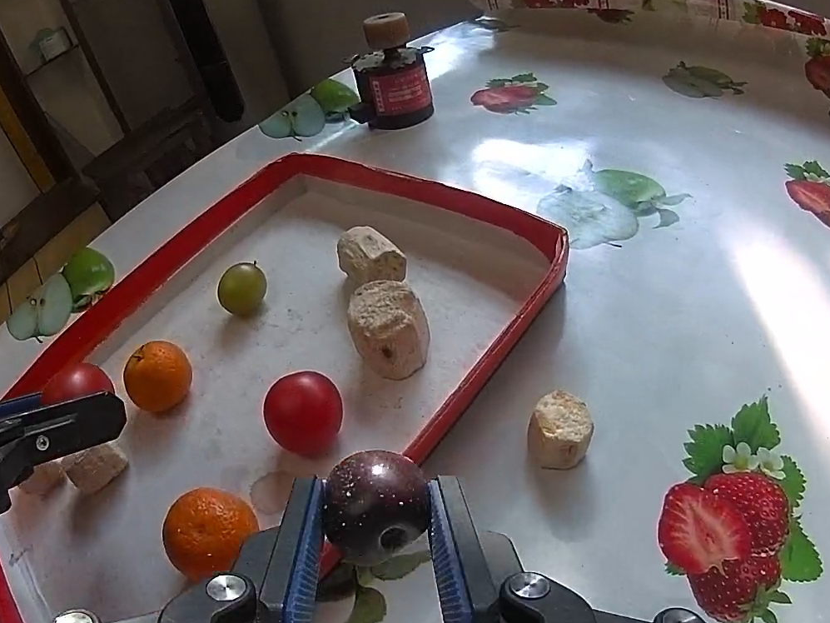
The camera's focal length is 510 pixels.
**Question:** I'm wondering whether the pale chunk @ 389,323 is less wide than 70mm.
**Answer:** Yes.

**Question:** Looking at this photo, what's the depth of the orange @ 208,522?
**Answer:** 165mm.

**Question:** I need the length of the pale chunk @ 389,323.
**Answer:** 45mm.

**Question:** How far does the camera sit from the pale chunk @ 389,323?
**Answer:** 208mm.

